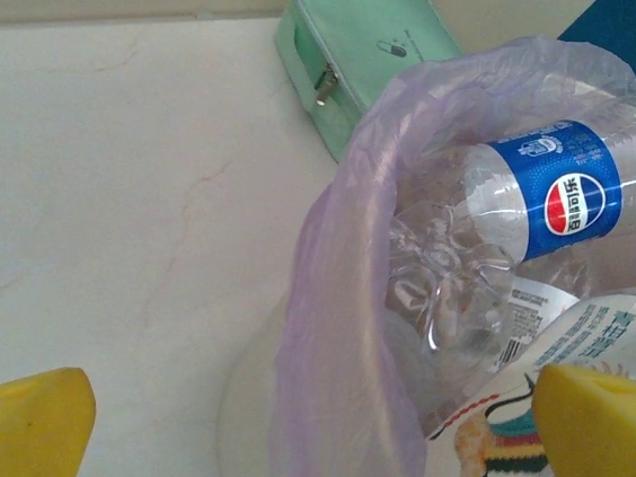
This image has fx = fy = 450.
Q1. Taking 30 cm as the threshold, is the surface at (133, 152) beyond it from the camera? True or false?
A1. True

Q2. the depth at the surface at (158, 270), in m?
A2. 0.399

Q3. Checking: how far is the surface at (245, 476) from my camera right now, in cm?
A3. 35.3

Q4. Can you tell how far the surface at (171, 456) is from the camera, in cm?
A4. 34.0

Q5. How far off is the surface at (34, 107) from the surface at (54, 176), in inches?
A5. 3.3

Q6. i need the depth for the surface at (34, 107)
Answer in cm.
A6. 42.2

